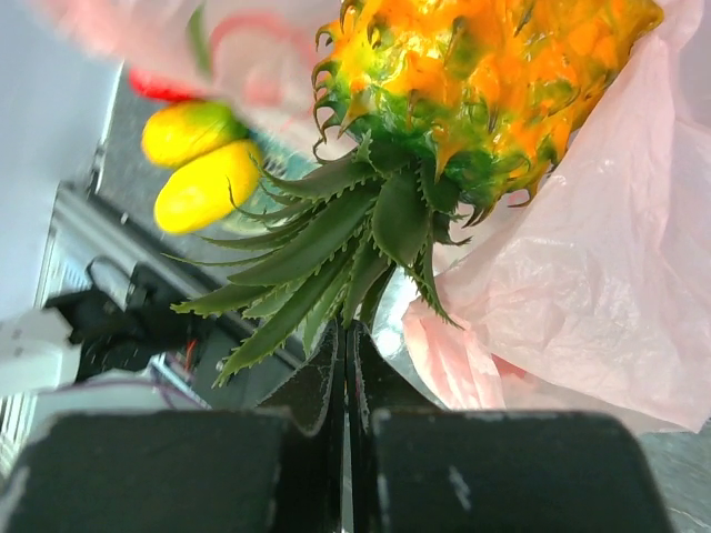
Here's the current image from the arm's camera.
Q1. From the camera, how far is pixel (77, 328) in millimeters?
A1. 399

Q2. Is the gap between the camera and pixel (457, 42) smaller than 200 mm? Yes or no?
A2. yes

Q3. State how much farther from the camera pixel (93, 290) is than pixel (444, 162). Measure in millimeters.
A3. 310

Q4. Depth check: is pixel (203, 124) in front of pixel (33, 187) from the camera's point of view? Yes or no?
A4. yes

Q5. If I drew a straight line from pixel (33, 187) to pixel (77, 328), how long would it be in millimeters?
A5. 351

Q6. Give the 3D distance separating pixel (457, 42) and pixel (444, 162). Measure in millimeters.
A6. 33

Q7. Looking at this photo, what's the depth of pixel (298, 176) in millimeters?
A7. 420

